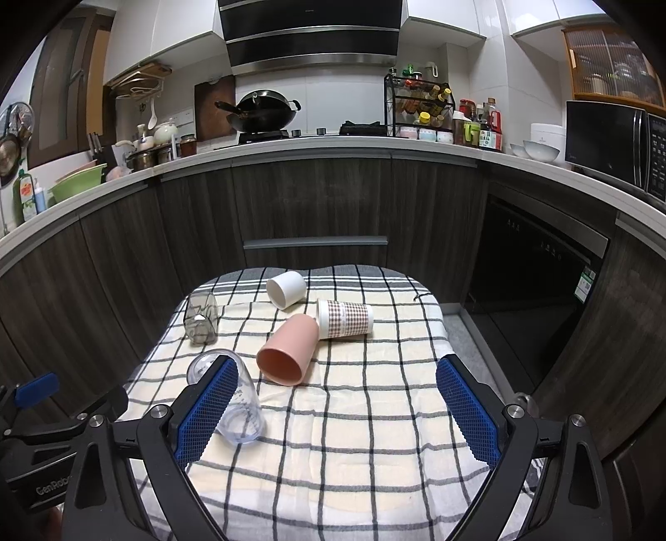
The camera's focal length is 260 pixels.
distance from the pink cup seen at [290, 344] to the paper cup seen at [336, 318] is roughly 9.9 centimeters
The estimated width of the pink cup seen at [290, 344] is 6.7 centimeters.
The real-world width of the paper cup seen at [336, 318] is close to 5.6 centimeters.
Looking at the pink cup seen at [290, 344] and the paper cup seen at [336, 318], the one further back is the paper cup.
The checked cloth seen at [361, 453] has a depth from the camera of 26.3 centimeters.
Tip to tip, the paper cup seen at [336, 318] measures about 9.5 centimeters.
